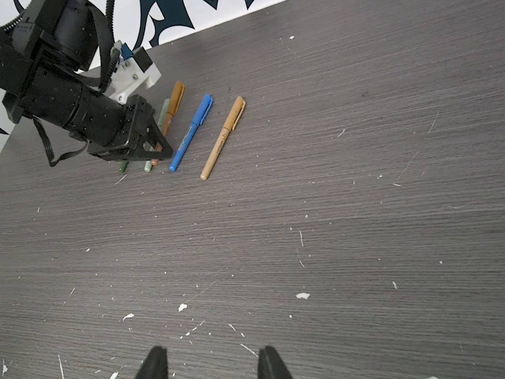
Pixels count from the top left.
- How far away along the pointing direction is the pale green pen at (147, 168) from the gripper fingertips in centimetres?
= 38.4
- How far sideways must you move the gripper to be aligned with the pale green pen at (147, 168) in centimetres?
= left 10.1
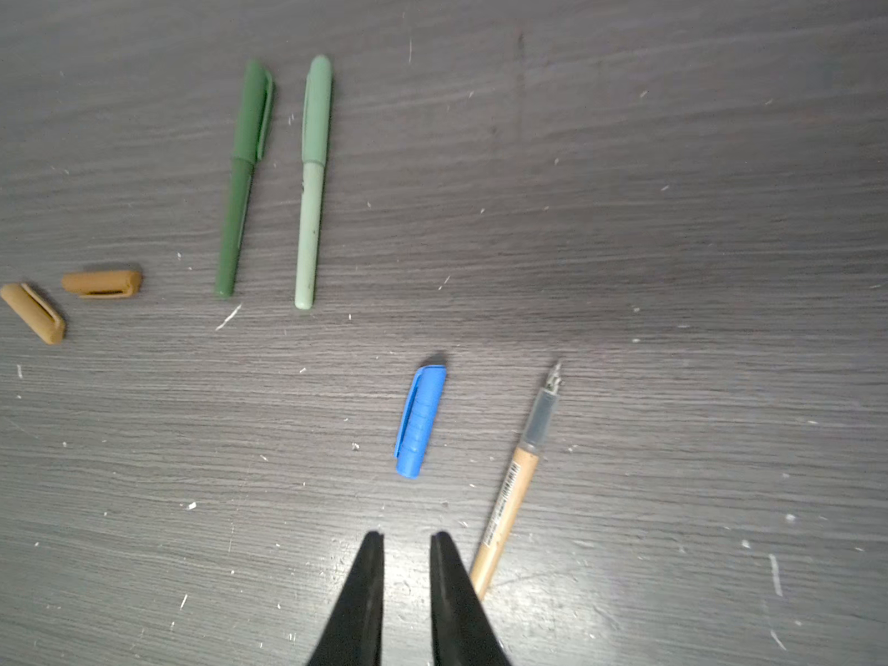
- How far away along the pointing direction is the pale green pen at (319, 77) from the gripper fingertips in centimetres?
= 19.9
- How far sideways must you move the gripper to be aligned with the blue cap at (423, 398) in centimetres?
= right 1.0
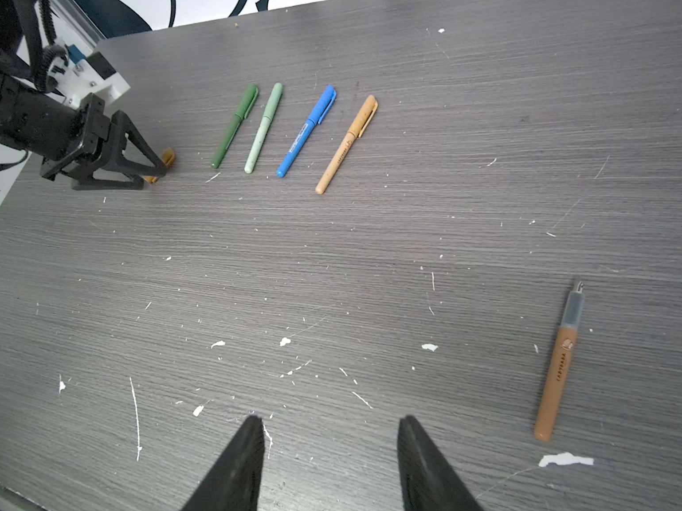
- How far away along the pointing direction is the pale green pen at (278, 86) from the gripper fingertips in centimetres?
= 42.2
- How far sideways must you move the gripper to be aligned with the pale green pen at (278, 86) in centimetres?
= left 7.1
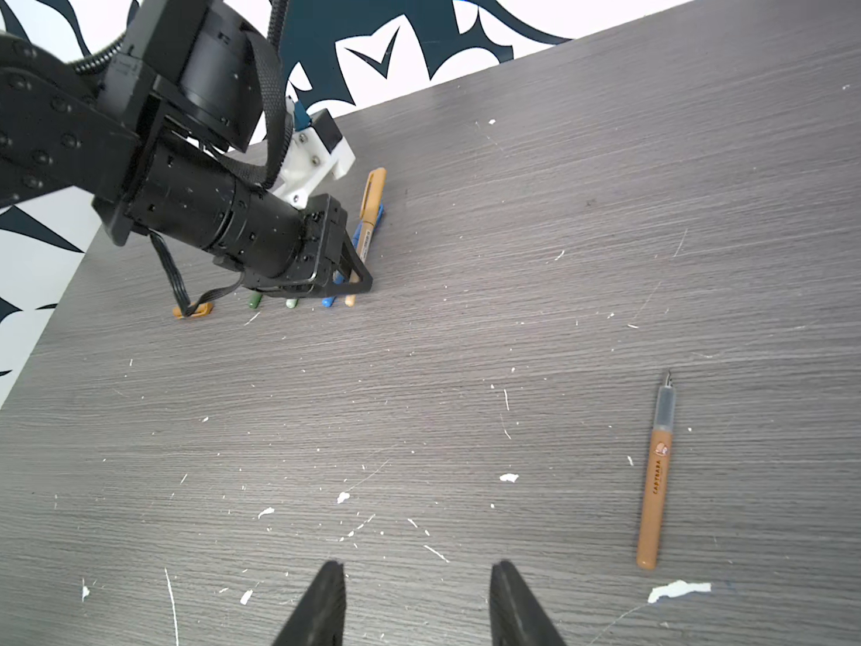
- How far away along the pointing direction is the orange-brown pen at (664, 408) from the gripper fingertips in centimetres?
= 16.0
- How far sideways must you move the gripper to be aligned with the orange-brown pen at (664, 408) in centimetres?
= right 16.9
